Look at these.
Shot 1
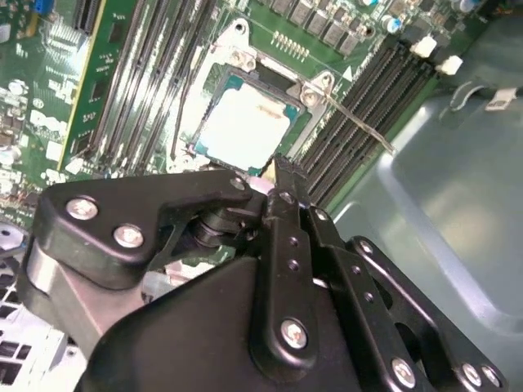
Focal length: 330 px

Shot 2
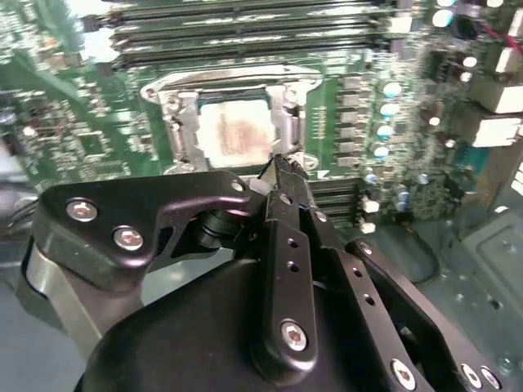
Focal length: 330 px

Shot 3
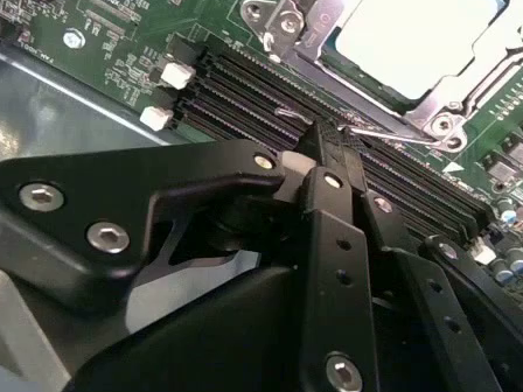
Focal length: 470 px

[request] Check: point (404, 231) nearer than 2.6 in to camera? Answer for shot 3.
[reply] no
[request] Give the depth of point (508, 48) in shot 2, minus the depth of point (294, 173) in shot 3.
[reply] 1.8 in
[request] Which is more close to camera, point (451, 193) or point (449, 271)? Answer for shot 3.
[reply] point (449, 271)
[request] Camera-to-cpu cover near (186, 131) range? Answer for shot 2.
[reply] 7.7 in
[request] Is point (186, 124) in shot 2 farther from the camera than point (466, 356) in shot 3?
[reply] yes
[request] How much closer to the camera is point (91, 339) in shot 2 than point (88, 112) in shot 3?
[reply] 4.8 in
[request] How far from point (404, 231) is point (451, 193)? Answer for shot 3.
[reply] 3.6 in
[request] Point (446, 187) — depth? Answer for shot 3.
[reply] 7.6 in
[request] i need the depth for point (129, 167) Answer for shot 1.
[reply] 7.9 in
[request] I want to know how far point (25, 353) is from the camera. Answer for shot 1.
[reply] 9.0 in
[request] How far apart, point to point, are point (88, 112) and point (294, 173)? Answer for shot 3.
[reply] 3.9 in
